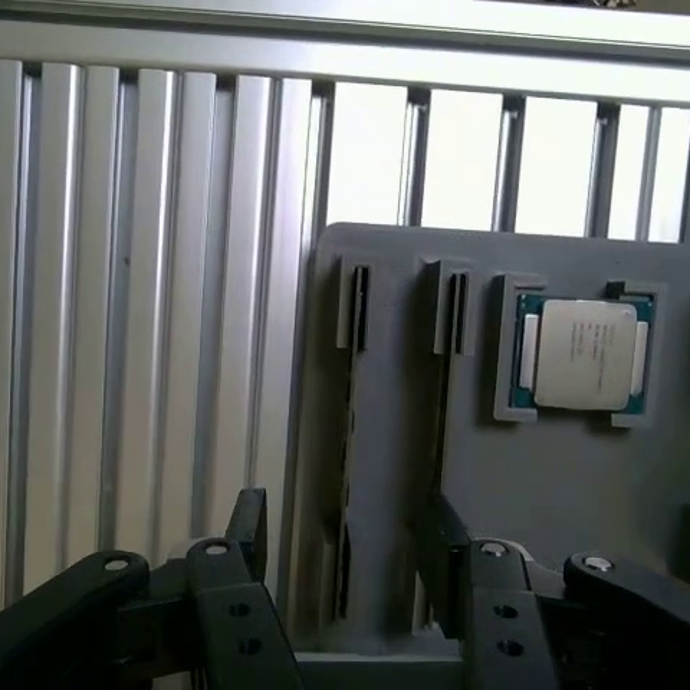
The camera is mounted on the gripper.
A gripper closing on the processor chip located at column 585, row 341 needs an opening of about 39 mm.
